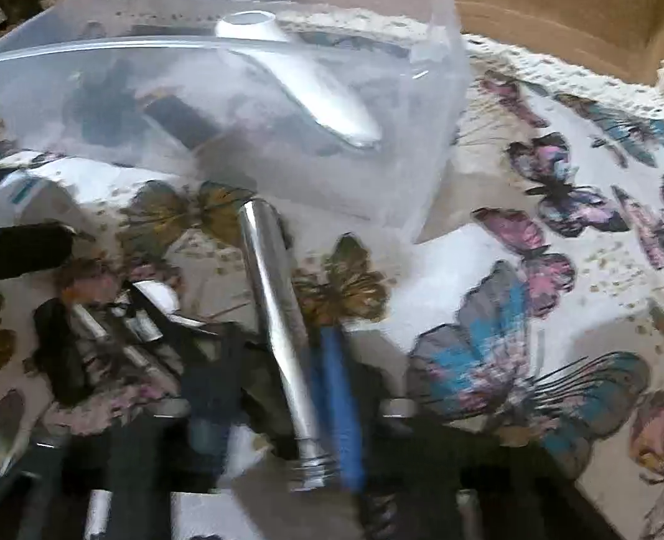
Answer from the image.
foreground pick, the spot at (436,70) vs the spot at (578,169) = spot at (436,70)
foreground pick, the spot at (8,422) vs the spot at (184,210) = spot at (8,422)
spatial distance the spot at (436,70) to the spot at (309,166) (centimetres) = 6.3
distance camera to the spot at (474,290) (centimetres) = 14.2
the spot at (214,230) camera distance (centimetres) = 15.2
